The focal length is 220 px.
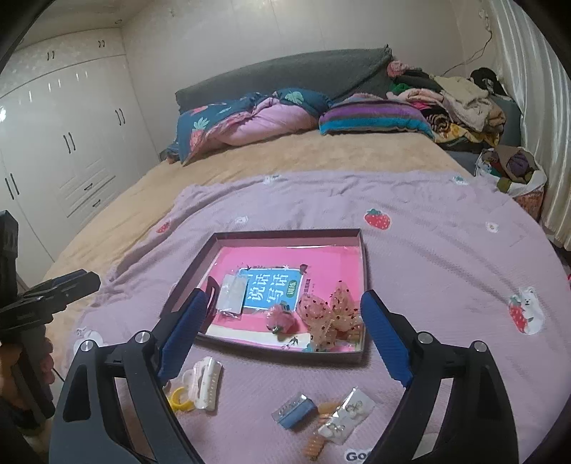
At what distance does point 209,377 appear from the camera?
0.727ft

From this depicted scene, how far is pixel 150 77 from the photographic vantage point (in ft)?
5.837

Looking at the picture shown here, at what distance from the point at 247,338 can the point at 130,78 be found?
3258mm

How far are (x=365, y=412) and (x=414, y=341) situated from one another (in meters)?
0.186

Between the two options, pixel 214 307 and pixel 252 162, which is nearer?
pixel 214 307

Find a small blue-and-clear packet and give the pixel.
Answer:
(294,410)

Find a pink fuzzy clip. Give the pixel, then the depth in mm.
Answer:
[280, 319], 267 mm

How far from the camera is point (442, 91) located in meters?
1.049

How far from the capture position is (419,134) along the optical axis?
2.884ft

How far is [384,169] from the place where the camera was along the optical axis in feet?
2.046

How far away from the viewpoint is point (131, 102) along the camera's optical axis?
188.8 centimetres

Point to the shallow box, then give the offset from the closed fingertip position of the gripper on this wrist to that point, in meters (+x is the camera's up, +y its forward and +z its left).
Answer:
(357, 356), offset (-0.102, 0.082, -0.083)

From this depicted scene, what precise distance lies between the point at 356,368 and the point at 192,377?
0.220 metres

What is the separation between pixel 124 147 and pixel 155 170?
1.179 metres

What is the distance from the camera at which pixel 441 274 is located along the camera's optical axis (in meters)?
0.280

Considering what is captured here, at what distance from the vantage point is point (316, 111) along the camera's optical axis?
112.6 cm

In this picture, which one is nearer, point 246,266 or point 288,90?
point 246,266

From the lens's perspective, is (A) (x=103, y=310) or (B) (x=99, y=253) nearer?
(A) (x=103, y=310)

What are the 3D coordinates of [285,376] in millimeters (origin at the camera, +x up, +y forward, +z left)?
(-175, 229, -2)

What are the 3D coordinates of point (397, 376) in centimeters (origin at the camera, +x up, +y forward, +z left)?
(-5.6, 6.5, -4.5)
